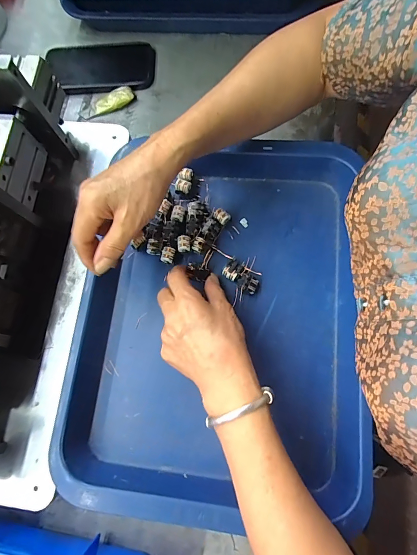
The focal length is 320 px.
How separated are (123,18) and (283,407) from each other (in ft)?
1.888

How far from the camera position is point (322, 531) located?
22.1 cm

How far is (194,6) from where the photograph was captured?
44.8 centimetres

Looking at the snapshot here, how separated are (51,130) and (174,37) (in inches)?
11.04

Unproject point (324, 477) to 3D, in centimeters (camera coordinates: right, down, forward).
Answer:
(11.2, 19.3, 31.3)

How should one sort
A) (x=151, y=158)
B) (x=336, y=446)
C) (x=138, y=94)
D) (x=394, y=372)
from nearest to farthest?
(x=394, y=372) → (x=151, y=158) → (x=336, y=446) → (x=138, y=94)

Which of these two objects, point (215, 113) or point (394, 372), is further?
point (215, 113)

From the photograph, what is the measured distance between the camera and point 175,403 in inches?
13.53

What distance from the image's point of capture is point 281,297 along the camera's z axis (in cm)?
36.0

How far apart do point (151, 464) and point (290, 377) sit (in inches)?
6.50

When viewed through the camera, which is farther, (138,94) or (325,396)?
(138,94)

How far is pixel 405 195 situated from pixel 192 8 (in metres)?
0.438

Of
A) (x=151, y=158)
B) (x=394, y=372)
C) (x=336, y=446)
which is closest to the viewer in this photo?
(x=394, y=372)

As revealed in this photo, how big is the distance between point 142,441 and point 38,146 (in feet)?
1.086

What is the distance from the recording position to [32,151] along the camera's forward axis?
0.343 m

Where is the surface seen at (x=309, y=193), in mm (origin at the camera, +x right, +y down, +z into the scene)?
(122, -101, 391)

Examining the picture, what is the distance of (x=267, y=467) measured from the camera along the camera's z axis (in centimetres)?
23.3

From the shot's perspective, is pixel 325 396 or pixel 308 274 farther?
pixel 308 274

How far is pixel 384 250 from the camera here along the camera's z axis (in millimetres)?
215

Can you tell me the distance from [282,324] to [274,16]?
42.9cm

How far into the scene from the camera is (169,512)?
28.1 centimetres

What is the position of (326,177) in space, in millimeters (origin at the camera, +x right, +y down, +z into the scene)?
(138, -117, 379)

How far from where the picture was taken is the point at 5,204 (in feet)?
1.021
